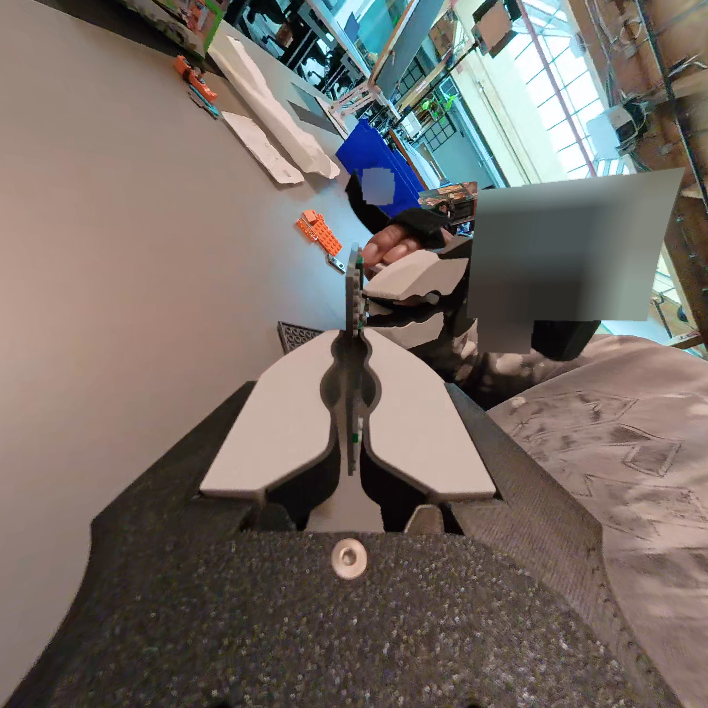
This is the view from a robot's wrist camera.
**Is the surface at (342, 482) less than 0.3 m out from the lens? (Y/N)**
Y.

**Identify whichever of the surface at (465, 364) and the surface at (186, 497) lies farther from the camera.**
The surface at (465, 364).

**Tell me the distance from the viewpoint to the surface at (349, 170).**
0.788 m.

